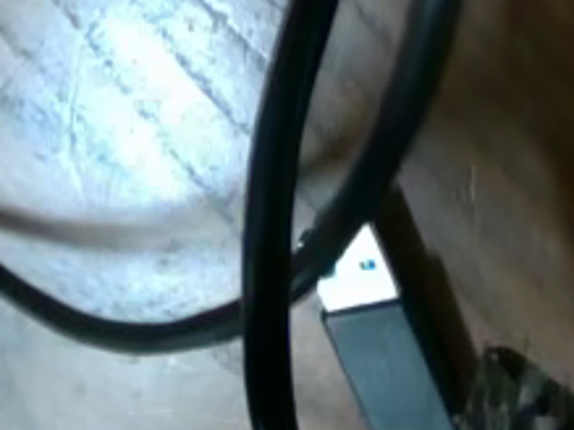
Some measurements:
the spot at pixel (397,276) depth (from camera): 0.127 m.
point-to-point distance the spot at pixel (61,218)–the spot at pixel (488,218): 0.069 m.
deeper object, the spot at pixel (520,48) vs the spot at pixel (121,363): The spot at pixel (121,363).
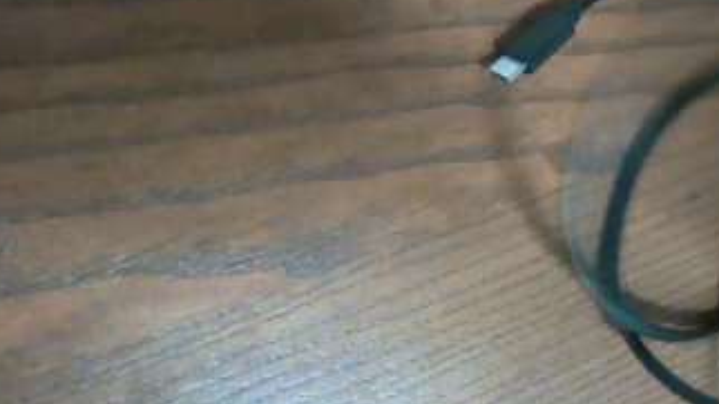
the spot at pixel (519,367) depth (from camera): 0.198 m.
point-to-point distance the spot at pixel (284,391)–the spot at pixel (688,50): 0.160 m.
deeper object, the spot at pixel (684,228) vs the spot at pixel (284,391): The spot at pixel (684,228).
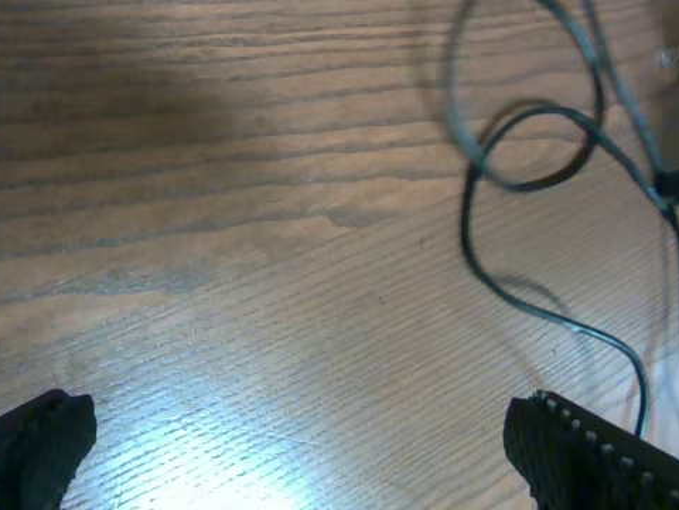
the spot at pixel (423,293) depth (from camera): 0.239 m.
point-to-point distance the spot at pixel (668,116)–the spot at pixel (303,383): 0.351 m.
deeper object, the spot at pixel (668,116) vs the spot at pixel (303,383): The spot at pixel (668,116).
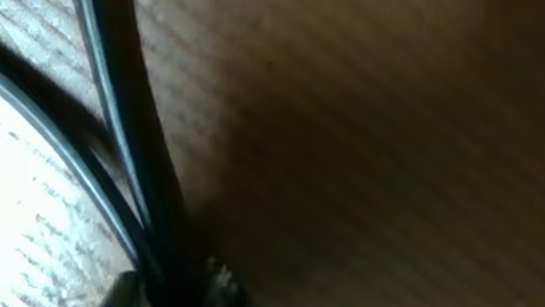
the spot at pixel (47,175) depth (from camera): 0.088 m.
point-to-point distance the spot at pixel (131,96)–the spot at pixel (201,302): 0.037 m.
